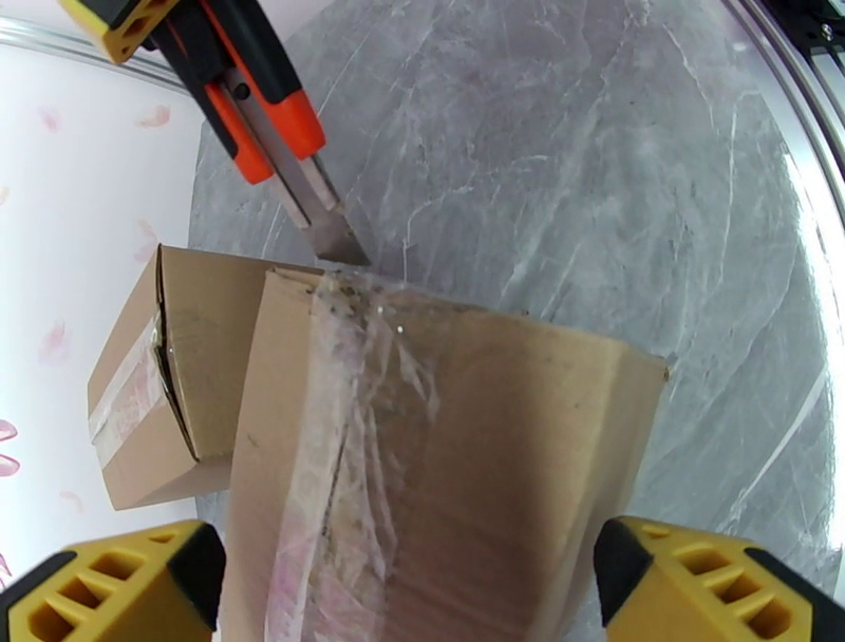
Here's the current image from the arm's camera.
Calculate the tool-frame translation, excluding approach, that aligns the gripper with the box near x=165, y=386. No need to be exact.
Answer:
130 mm to the left, then 35 mm down
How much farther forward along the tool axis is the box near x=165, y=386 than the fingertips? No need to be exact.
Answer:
109 mm
